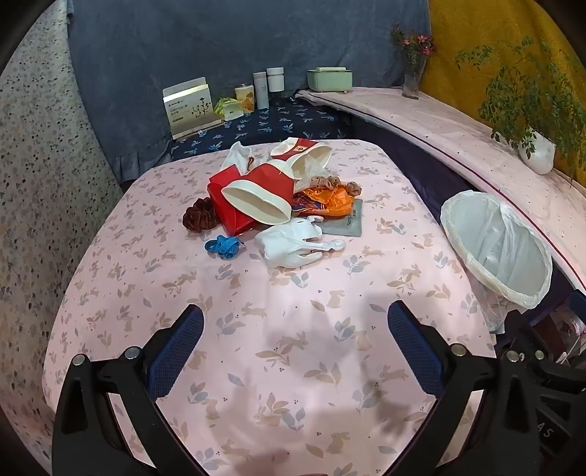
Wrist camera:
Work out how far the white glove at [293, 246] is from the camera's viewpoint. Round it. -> Looks like 25 cm.
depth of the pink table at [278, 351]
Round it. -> It's 20 cm away.
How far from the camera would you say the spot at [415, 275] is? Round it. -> 25 cm, roughly.
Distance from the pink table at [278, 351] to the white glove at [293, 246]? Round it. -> ~12 cm
